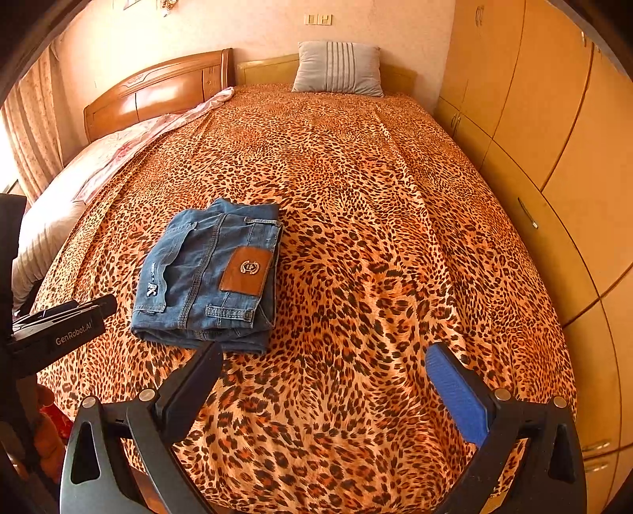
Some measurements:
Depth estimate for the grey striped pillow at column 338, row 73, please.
0.994 metres.
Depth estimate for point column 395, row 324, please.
0.291 metres.
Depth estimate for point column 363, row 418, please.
0.223 metres.
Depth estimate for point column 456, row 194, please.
0.487 metres.
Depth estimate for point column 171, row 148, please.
0.591 metres.
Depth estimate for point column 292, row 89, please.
1.036 metres.
